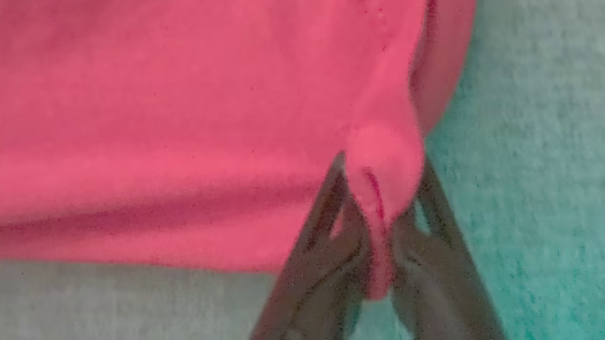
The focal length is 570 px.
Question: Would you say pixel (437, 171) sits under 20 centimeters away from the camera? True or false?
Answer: true

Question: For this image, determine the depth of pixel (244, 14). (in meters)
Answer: approximately 0.111 meters

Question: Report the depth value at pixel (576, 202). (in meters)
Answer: approximately 0.095 meters

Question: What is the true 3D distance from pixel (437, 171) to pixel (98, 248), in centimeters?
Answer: approximately 6.9 centimeters

